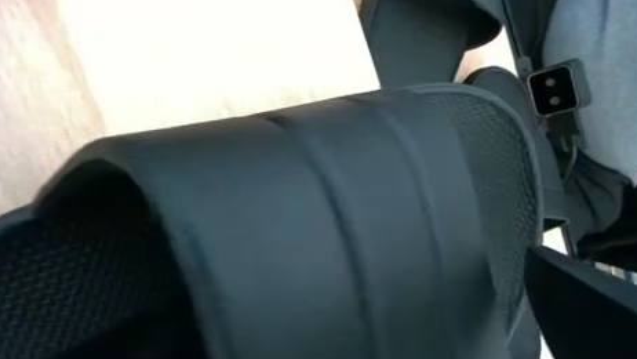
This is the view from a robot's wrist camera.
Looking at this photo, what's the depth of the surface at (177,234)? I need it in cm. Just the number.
6.7

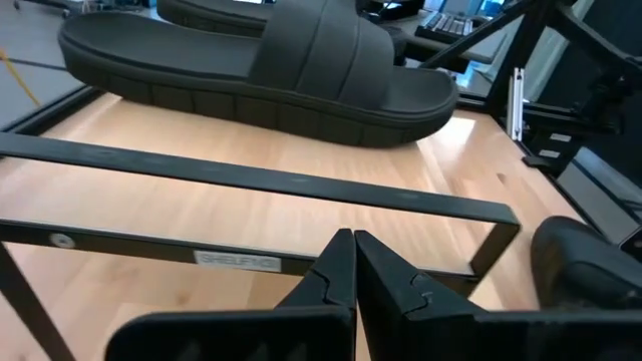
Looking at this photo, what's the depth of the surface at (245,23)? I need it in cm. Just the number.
31.8

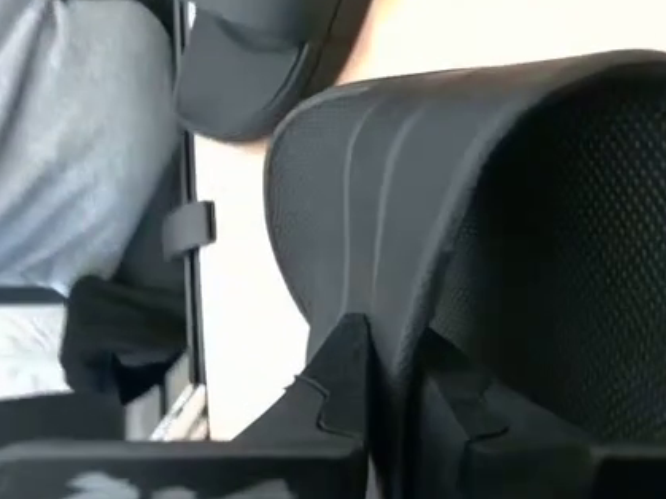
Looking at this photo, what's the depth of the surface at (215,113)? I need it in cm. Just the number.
25.0

